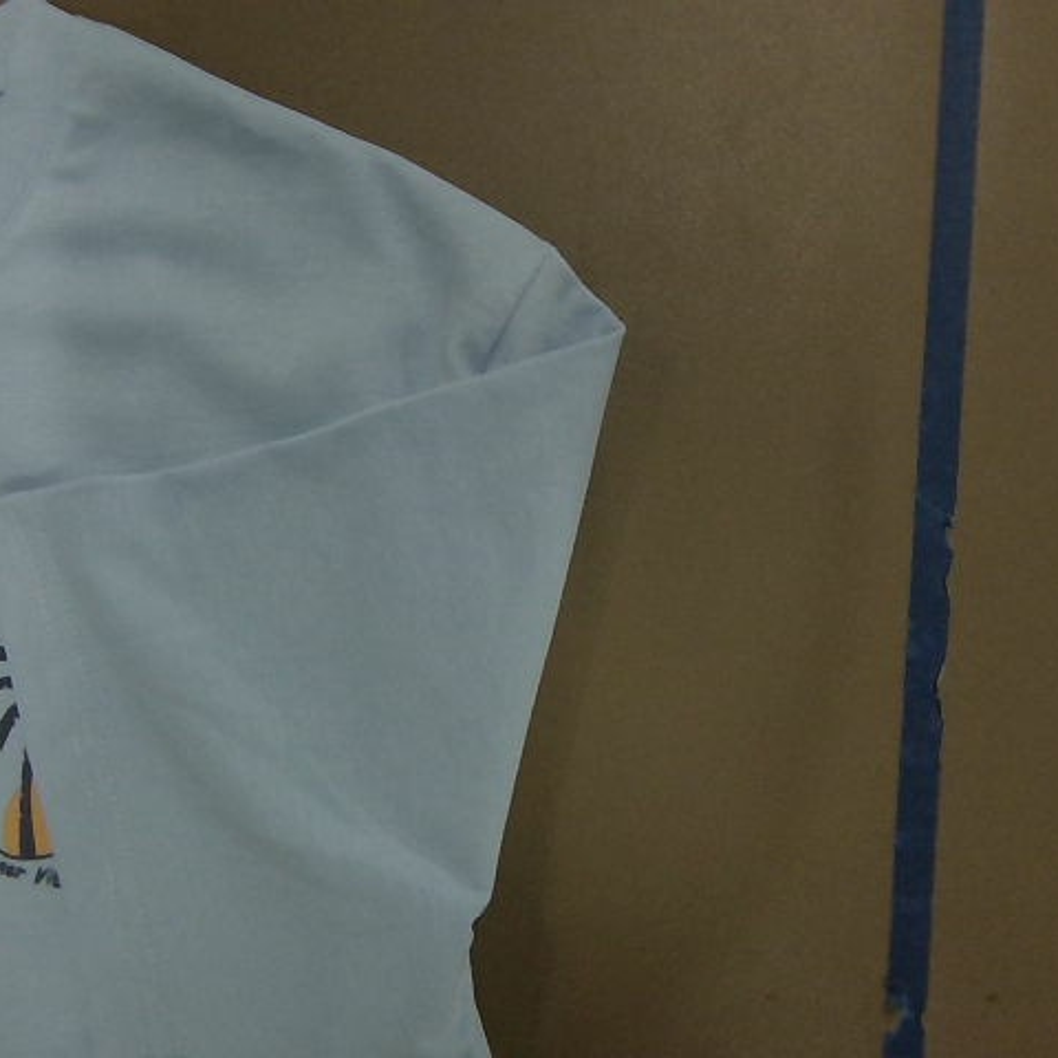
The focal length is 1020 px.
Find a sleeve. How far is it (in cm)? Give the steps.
Position in the image: (276, 640)
Edges: (301, 435), (443, 1015)
Size in pixels = √((443 − 301)² + (1015 − 435)²) = 597 px
True size ≈ 15.8 cm
Distance = focal length × true size ÷ size in pixels = 1020 × 15.8 ÷ 597 = 27.0 cm
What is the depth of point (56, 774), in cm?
28.1
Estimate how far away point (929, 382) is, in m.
0.26
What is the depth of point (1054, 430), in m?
0.26
